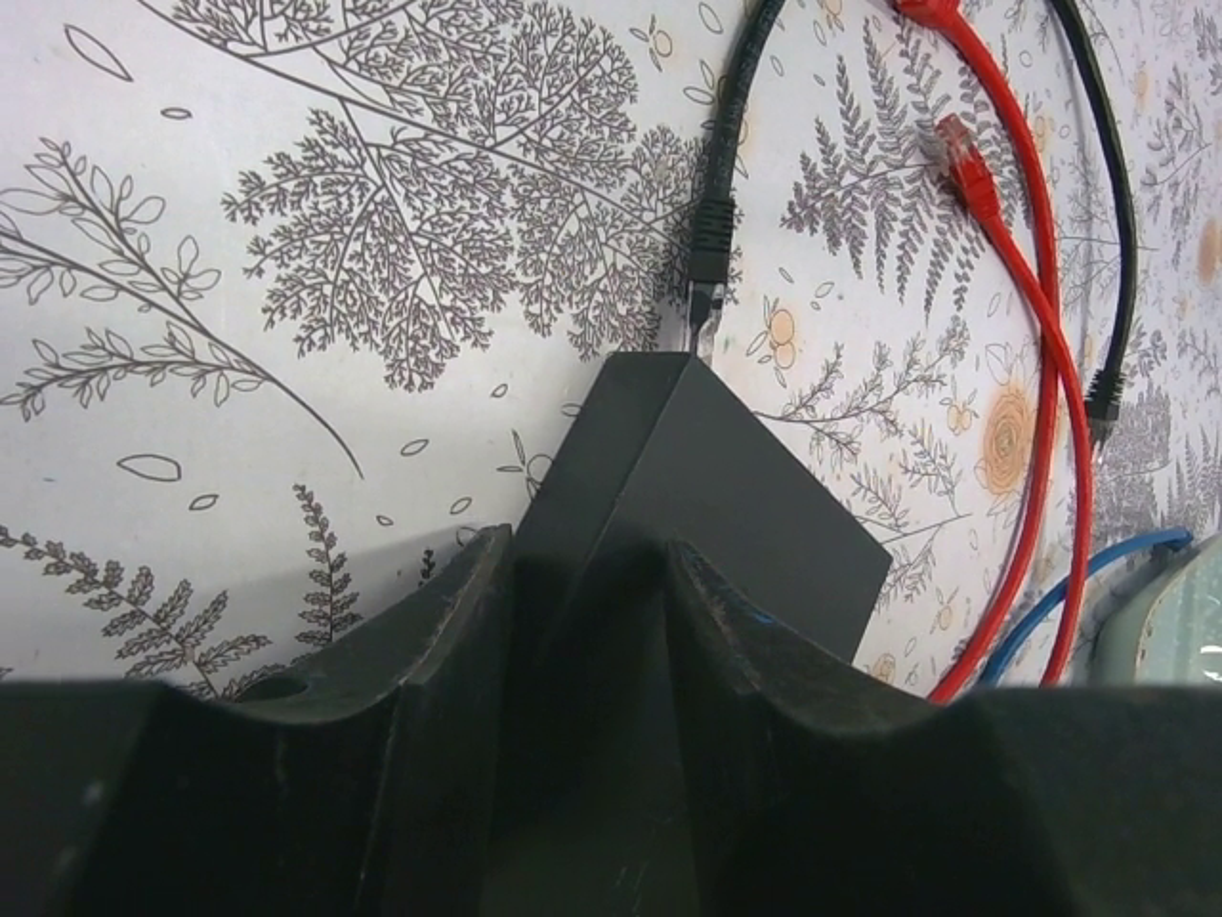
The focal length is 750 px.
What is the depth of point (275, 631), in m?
0.129
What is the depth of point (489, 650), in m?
0.113
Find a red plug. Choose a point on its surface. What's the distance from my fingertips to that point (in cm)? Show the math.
Where the fingertips would meet: pixel (589, 556), depth ~ 14.9 cm
Red plug: pixel (969, 172), depth ~ 24.4 cm
Ahead = object depth - fingertip depth = 24.4 - 14.9 = 9.5 cm
Right of the fingertips ~ 12.4 cm
Down from the fingertips ~ -11.4 cm
Straight-line distance = sqrt(ahead**2 + right**2 + down**2) = sqrt(9.5**2 + 12.4**2 + (-11.4)**2) = 19.3 cm
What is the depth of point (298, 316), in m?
0.126
